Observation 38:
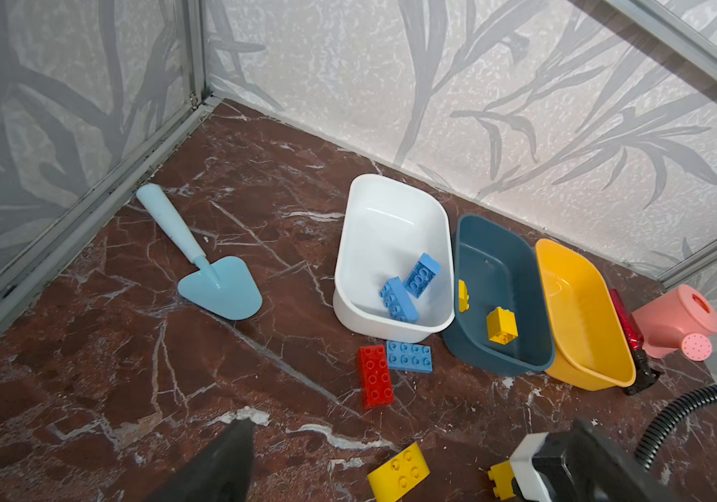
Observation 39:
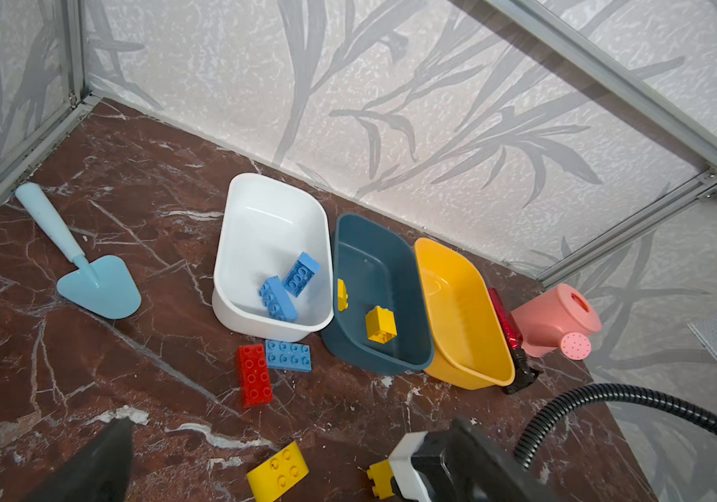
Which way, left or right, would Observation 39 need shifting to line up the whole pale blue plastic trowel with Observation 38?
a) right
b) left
a)
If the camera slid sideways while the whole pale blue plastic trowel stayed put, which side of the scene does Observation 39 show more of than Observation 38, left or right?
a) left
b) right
b)
